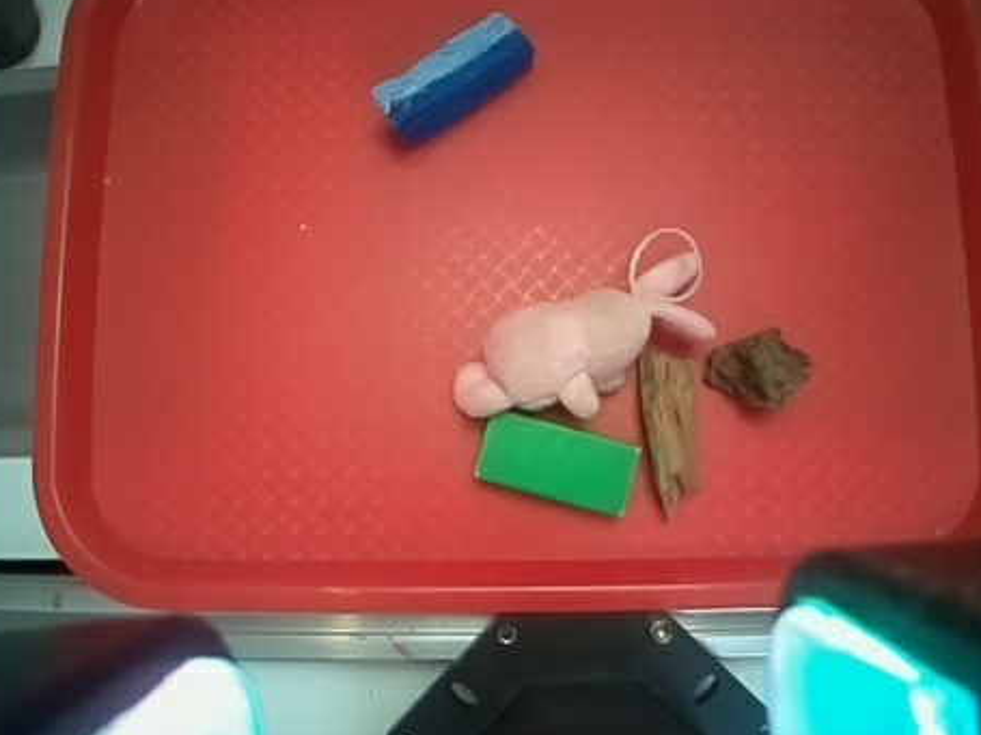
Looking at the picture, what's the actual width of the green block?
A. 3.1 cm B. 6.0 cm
A
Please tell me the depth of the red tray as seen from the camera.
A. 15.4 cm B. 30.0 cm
B
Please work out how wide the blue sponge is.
2.9 cm.
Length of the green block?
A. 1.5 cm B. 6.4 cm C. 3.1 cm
B
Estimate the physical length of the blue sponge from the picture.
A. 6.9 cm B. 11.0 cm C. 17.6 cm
A
